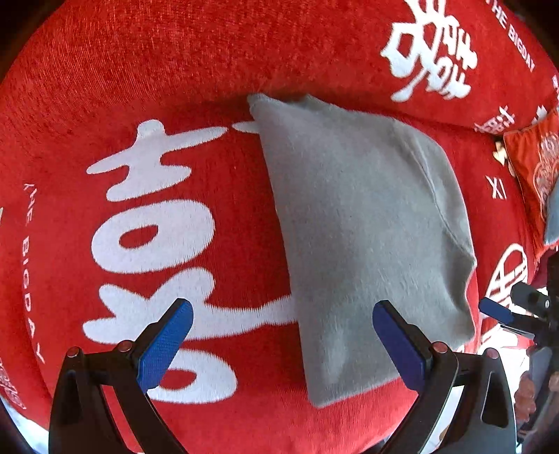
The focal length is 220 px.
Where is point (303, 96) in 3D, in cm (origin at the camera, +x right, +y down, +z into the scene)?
(3.0, -18.3, 23.4)

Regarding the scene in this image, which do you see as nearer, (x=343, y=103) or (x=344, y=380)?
(x=344, y=380)

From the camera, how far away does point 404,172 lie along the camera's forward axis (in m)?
0.192

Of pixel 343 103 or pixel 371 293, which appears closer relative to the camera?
pixel 371 293

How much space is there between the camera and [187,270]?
0.185m

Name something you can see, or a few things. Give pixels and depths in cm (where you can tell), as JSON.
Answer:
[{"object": "grey fleece garment", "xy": [363, 237], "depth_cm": 16.4}, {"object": "red patterned pillow", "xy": [535, 167]}]

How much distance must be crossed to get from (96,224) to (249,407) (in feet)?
0.822

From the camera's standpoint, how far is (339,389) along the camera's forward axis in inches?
5.78

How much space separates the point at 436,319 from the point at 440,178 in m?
0.165

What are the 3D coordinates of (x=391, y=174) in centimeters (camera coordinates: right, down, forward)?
(10.9, -6.4, 18.7)

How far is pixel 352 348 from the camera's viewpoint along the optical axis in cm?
15.4

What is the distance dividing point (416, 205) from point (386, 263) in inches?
2.91

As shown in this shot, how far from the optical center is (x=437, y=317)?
16.9cm

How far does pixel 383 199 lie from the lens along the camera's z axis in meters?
0.176

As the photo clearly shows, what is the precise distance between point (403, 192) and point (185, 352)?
258 millimetres

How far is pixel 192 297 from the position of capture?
18.1 centimetres

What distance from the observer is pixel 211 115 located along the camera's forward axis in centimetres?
21.7
